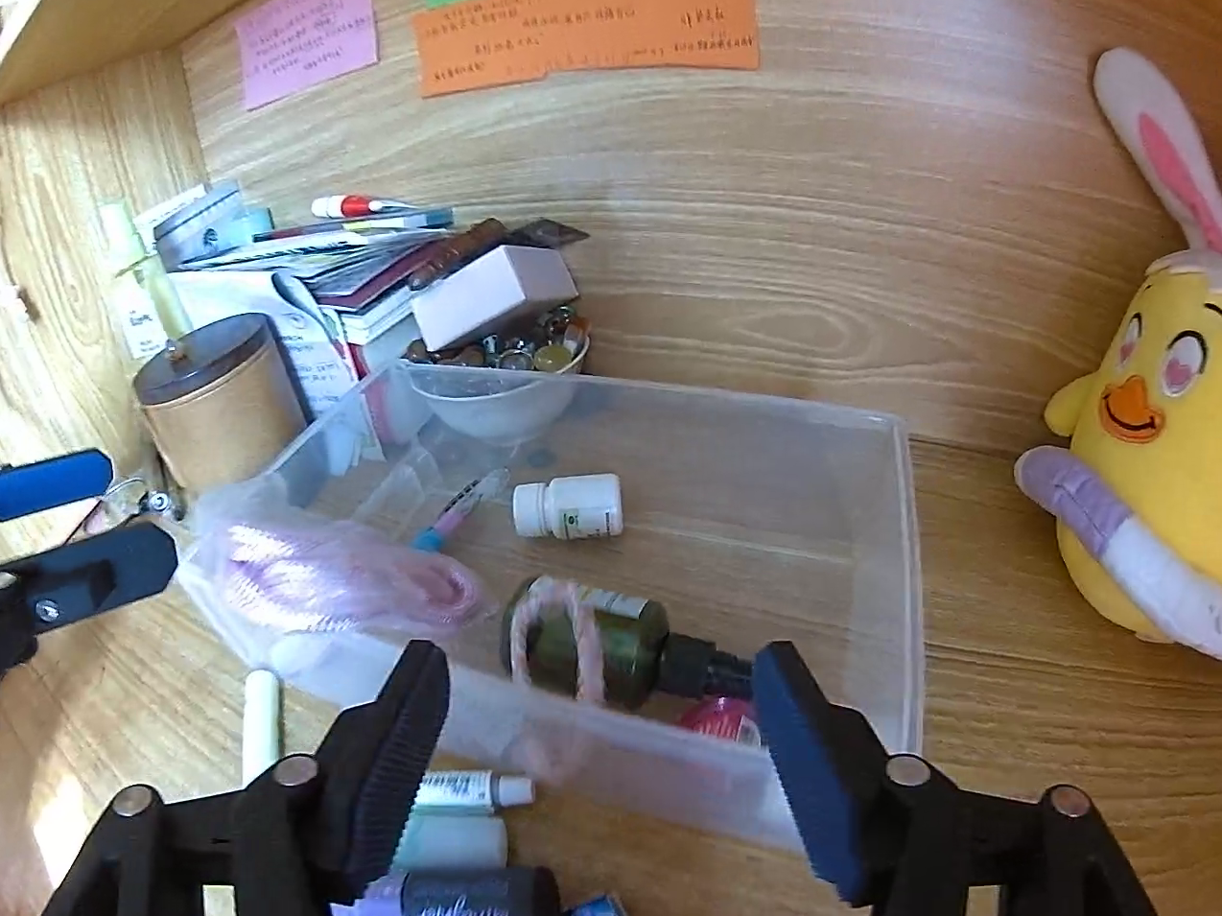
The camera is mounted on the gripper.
Prompt: If the photo were rotated a quarter turn clockwise, would the pink bag at [340, 575] end up nearer the top or bottom?
Options: bottom | top
Response: top

Prompt: If I poke the white stick at [260, 724] on its left side, will it slide toward the centre of the photo?
Options: yes | no
Response: yes

Prompt: If a robot misplaced the white pill bottle at [567, 507] onto the white stick at [260, 724]'s location, which direction in the image fixes it, left or right?
Options: right | left
Response: right

